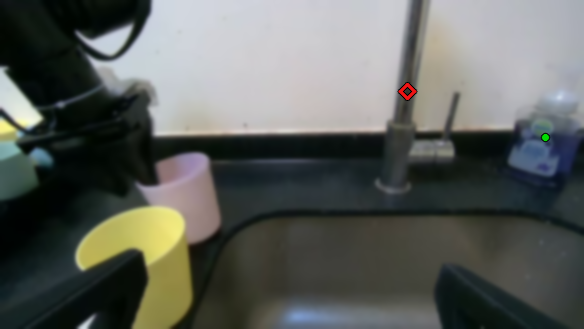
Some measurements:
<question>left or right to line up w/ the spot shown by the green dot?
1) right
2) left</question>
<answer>1) right</answer>
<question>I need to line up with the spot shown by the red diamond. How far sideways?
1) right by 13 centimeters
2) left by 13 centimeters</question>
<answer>1) right by 13 centimeters</answer>
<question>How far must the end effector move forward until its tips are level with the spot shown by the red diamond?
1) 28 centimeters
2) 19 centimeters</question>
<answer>1) 28 centimeters</answer>
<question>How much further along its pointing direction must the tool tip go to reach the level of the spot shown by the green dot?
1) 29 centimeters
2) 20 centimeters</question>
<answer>1) 29 centimeters</answer>
